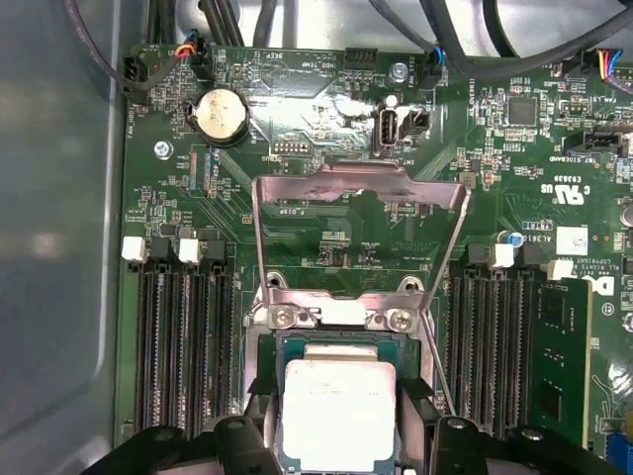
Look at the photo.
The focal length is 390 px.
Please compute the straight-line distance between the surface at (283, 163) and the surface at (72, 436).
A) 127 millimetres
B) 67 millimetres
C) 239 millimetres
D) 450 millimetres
A
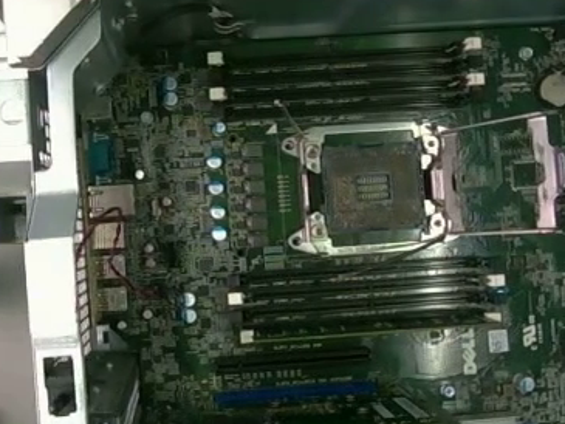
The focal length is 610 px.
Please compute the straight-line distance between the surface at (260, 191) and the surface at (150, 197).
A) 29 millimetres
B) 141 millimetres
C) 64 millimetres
C
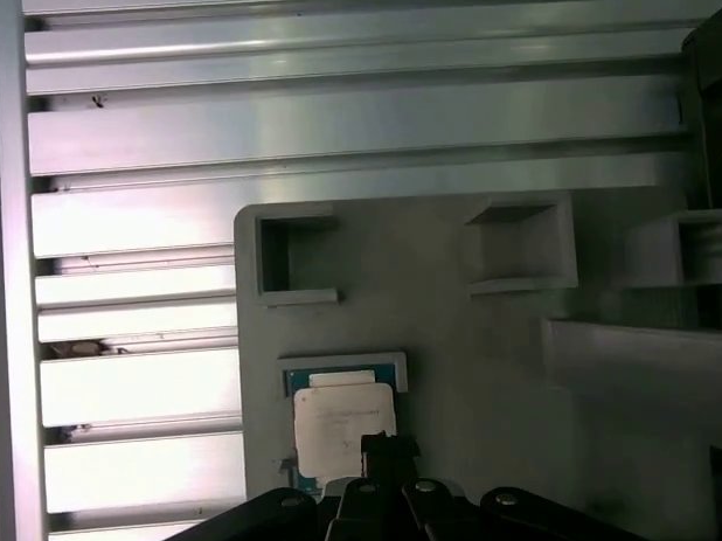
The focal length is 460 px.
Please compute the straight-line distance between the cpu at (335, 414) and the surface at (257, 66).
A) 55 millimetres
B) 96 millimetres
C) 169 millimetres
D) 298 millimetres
C
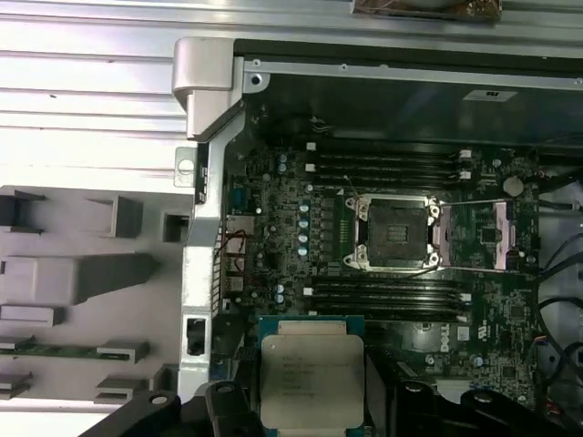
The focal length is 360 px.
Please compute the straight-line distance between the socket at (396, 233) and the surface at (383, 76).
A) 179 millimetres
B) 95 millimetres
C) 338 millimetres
A
